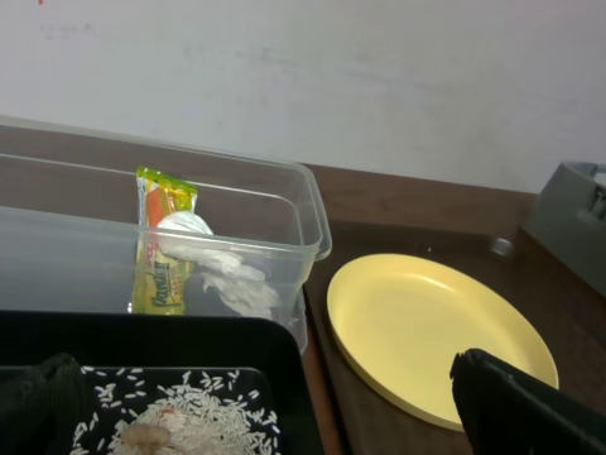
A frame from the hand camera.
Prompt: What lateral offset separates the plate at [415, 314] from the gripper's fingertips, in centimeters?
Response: right 13.6cm

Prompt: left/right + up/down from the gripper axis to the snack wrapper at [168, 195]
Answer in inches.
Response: left 3.2in, then down 2.1in

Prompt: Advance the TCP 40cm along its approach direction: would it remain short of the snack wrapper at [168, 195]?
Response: no

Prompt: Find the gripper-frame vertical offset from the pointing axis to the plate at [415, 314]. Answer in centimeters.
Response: down 15.9cm

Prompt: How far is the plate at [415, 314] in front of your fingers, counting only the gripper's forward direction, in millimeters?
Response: 226mm

